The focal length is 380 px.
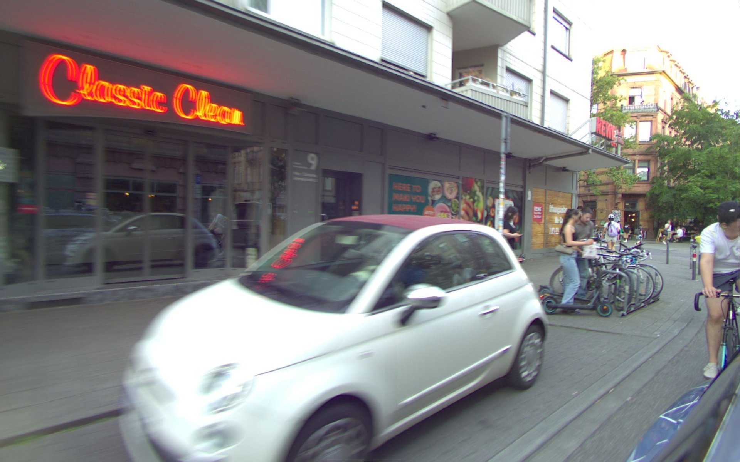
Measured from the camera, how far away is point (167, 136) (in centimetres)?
641

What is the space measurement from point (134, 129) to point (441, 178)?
704cm

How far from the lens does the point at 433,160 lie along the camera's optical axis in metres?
9.94

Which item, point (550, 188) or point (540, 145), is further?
point (550, 188)

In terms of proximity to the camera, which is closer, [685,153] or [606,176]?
[685,153]

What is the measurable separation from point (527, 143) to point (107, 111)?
10.3 m

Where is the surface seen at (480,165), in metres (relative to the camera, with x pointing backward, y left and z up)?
(-11.32, -3.42, 1.73)

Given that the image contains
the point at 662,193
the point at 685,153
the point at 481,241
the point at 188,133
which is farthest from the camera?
the point at 662,193

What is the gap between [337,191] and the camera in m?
9.57

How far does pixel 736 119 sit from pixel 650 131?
26.9 ft

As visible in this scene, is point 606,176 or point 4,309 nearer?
point 4,309

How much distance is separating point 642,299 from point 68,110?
9.39 m

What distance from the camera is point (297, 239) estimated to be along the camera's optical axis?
3.27m

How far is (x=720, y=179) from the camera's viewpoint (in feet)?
91.0

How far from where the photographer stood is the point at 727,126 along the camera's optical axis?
31.3m

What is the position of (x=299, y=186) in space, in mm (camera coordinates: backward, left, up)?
(-7484, 1288, 744)

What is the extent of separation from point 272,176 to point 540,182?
10.3 meters

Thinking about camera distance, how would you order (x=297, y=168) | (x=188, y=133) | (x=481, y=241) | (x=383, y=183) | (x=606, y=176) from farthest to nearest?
1. (x=606, y=176)
2. (x=383, y=183)
3. (x=297, y=168)
4. (x=188, y=133)
5. (x=481, y=241)

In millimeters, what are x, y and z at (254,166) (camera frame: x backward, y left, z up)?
(-7609, 2207, 1161)

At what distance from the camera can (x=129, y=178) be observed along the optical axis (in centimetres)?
1239

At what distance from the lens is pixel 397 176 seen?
9183 mm

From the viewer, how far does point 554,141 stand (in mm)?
11173

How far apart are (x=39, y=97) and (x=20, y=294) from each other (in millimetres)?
2473
